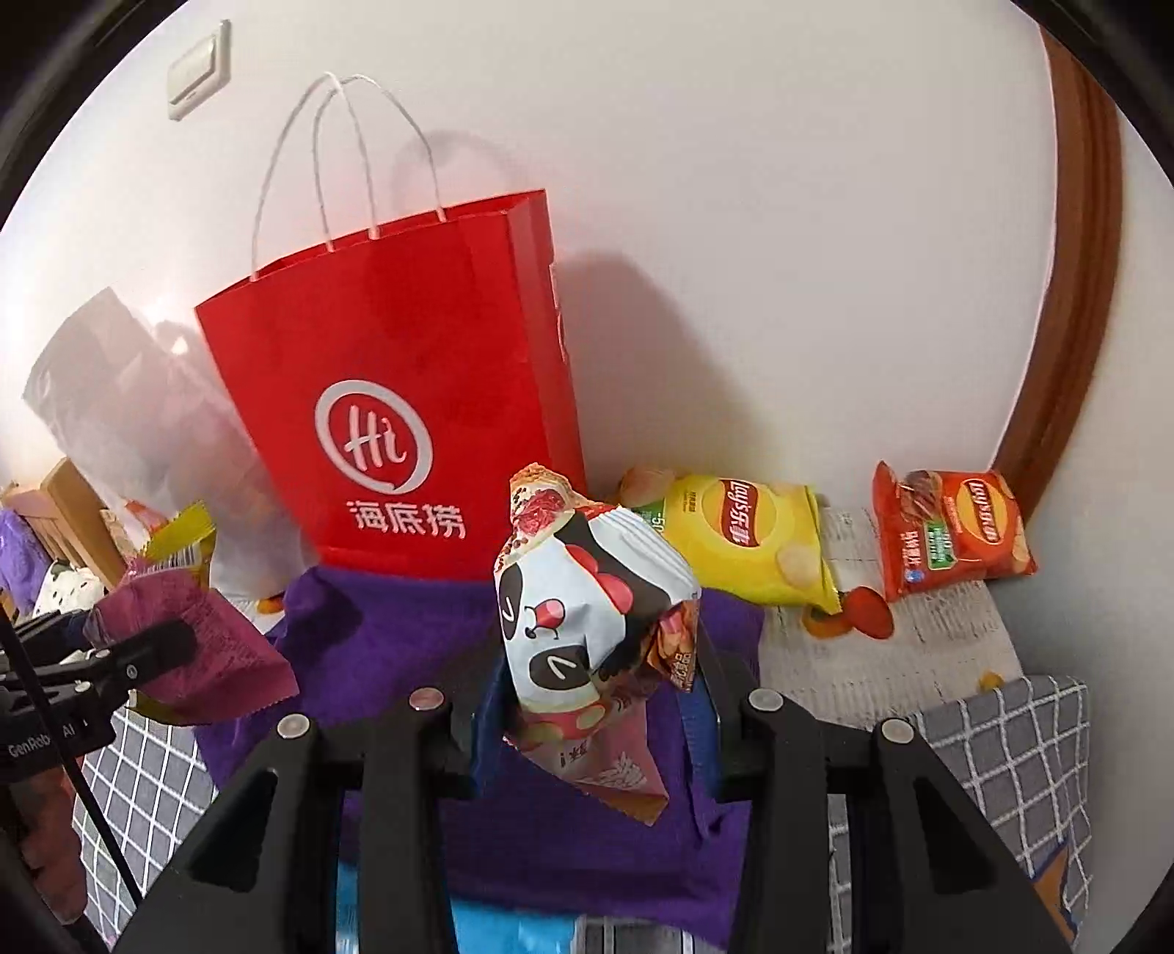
1. Taking the orange chip bag located at [943, 525] as reference, does the purple towel located at [360, 641] lie to the right or left of it in the picture?
[A] left [B] right
[A] left
2. Taking the yellow chip bag located at [748, 538] as the reference point, is the red paper bag located at [397, 372] to the right or to the left in the picture?
[A] right [B] left
[B] left
3. Which way across the photo must the red paper bag located at [397, 372] be dragged so that it reaches the white panda-print snack packet? Pick right or left.
[A] right [B] left
[A] right
4. Which way does the yellow chip bag located at [748, 538] need to move relative to the camera to reach the white panda-print snack packet, farther or closer?
[A] farther [B] closer
[B] closer
